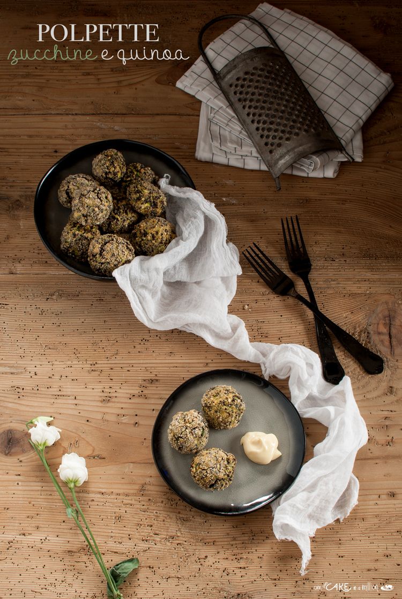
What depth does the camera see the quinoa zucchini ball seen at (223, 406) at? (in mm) I'd estimate 931 millimetres.
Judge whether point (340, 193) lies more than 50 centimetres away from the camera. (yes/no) yes
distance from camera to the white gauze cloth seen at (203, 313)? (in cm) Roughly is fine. Approximately 100 centimetres.
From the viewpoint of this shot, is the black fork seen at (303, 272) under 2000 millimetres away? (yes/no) yes
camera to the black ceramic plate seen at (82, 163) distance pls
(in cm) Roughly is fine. Somewhere near 101 centimetres.
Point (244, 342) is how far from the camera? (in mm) That's 991 millimetres.
